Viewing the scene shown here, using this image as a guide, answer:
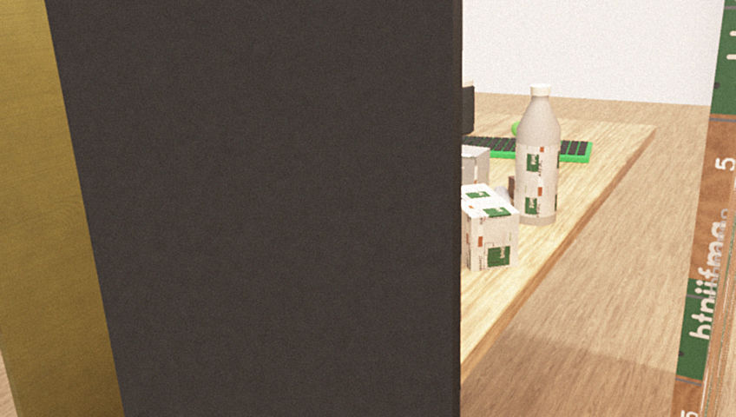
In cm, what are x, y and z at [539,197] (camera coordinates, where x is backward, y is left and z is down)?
(-104.9, -26.6, -1.7)

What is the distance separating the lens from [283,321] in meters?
0.77

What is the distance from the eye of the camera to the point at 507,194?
114.4 cm

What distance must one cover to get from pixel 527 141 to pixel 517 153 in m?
0.03

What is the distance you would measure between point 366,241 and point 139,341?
43.6 cm

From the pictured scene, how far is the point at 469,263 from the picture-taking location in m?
0.92

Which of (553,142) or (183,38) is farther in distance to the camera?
(553,142)

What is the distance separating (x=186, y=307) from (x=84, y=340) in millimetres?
539

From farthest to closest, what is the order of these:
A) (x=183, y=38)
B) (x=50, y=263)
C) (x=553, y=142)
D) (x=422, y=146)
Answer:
(x=50, y=263) → (x=553, y=142) → (x=183, y=38) → (x=422, y=146)

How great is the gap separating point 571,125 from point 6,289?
1296mm

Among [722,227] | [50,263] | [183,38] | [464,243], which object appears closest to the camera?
[722,227]

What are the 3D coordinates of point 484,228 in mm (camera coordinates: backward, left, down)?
(-898, -155, 26)

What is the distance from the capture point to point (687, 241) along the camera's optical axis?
105.19 inches

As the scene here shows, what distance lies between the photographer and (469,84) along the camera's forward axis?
5.278 ft

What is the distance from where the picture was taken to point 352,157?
0.65m

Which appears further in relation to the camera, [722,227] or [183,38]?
[183,38]

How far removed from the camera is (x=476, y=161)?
1204 mm

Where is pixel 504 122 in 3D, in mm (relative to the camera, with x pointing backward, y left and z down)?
(-1752, -354, -222)

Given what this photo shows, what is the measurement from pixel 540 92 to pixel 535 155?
0.312 ft

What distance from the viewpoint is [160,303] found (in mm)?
880

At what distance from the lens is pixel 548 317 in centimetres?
215.4

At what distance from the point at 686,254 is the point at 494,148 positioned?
1.47m
